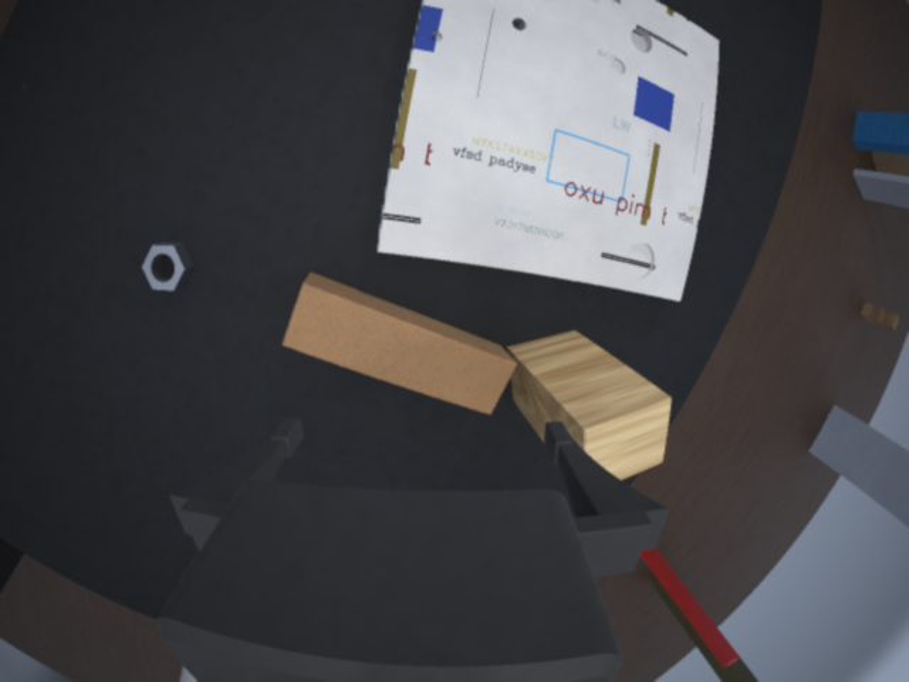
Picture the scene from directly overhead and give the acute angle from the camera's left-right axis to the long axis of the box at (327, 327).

~25°.

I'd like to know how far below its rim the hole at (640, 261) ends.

~3 mm.

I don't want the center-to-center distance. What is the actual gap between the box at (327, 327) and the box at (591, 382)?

~5 mm.

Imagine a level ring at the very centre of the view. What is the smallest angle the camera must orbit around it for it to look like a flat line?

~66°.

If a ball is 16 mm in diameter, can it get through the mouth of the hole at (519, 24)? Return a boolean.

False

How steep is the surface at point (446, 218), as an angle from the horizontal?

~0°.

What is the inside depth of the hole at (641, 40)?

~6 mm.

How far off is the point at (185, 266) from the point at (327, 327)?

~94 mm.

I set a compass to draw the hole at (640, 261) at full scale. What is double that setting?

~25 mm.

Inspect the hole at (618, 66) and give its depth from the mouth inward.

~3 mm.

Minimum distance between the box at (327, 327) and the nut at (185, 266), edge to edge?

~71 mm.

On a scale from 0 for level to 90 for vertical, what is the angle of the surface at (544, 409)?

~90°.

